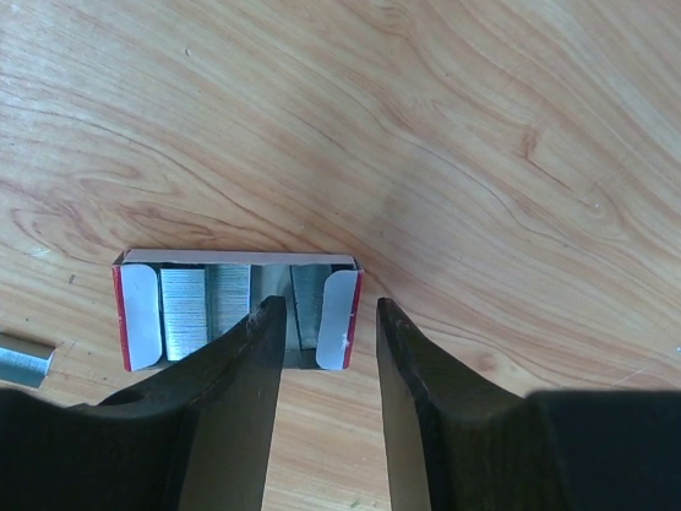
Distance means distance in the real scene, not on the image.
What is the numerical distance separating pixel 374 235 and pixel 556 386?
106 millimetres

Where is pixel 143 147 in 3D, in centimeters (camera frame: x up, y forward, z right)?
(2.9, 12.7, -5.2)

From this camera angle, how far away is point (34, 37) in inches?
4.41

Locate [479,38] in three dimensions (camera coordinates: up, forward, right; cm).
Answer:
(5.8, 12.4, 3.7)

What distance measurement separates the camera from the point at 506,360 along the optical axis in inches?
7.12

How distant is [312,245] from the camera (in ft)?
0.48

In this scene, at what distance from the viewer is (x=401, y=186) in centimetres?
14.2

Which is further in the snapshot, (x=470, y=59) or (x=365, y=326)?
(x=365, y=326)

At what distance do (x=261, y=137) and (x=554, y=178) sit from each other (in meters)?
0.09

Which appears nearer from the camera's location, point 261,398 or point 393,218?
point 261,398

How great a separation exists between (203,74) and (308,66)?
2.6 cm

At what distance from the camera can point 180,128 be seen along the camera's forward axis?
12.6 cm

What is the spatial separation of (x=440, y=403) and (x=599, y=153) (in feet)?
0.37

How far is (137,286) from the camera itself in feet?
0.44

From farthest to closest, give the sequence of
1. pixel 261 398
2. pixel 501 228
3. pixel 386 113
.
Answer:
pixel 501 228 → pixel 386 113 → pixel 261 398

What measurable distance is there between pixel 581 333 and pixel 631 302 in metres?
0.02

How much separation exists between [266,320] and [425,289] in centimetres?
6.1

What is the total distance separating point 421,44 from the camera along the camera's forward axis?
12.3cm

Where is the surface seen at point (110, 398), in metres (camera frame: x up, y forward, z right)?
(-0.022, 0.075, -0.036)

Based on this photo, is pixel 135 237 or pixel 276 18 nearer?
pixel 276 18

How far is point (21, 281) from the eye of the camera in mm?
141

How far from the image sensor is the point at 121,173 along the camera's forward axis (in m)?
0.13

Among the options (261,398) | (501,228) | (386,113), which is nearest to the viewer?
(261,398)
